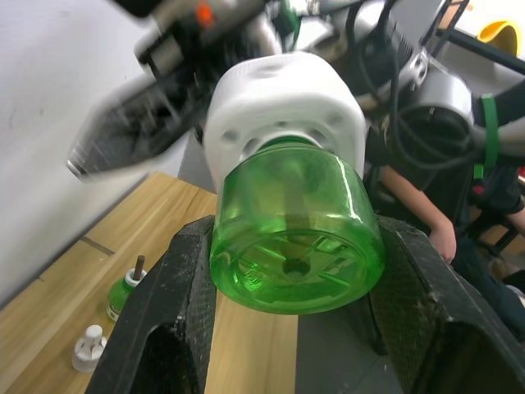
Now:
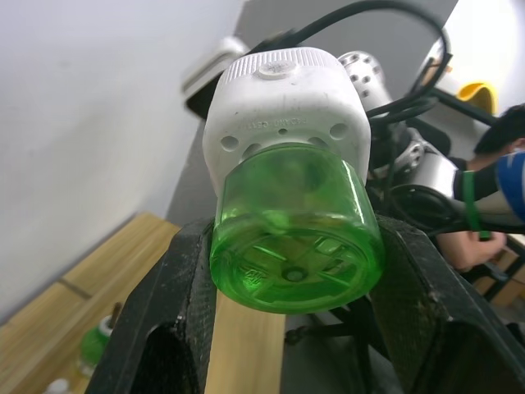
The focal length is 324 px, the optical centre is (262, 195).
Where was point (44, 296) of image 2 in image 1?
[70, 253]
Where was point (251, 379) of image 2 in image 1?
[270, 323]
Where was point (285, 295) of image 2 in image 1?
on the gripper
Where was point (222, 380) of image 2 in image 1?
[243, 324]
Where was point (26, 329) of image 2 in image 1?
[58, 283]
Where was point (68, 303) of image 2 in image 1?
[93, 259]
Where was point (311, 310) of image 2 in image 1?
on the gripper
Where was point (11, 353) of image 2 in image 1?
[48, 303]
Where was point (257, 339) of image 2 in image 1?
hidden
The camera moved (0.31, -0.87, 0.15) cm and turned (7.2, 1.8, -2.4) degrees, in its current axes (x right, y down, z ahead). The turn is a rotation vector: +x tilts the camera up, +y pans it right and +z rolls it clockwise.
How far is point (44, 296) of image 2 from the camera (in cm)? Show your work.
In image 1: (70, 253)
Lens distortion: small
Corrected for the turn = (70, 253) rotated by (-7.2, -1.8, 2.4) degrees = (47, 289)
Parallax in y = 289 − 296 = -7 px, too small to triangulate
Depth ≈ 35.4 cm
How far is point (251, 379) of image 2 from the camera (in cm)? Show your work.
In image 1: (270, 323)
Lens distortion: small
Corrected for the turn = (270, 323) rotated by (-7.2, -1.8, 2.4) degrees = (253, 373)
Parallax in y = 373 − 379 = -6 px, too small to triangulate
Depth ≈ 36.2 cm
